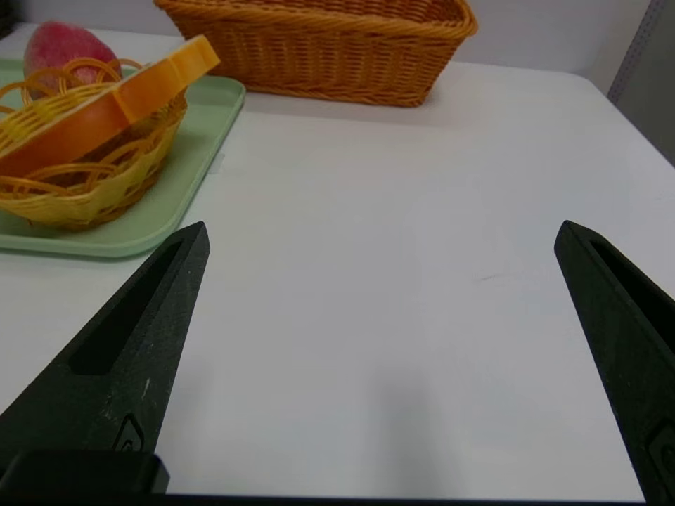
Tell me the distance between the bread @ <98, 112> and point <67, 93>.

About 14cm

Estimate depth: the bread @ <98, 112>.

About 23cm

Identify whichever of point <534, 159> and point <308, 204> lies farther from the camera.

Point <534, 159>

